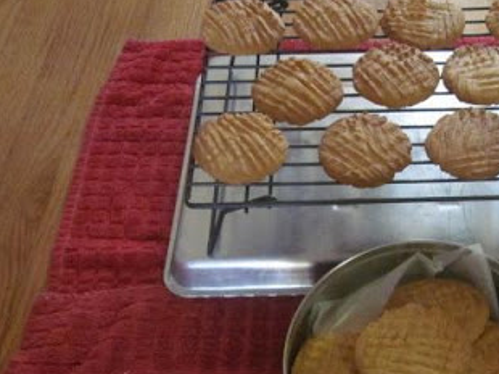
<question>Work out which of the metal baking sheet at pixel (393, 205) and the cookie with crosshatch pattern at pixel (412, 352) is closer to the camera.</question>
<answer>The cookie with crosshatch pattern.</answer>
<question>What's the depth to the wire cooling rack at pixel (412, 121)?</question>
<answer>Roughly 94.5 cm.</answer>
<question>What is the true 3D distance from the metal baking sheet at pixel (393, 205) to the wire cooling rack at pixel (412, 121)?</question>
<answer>Roughly 8.7 cm.</answer>
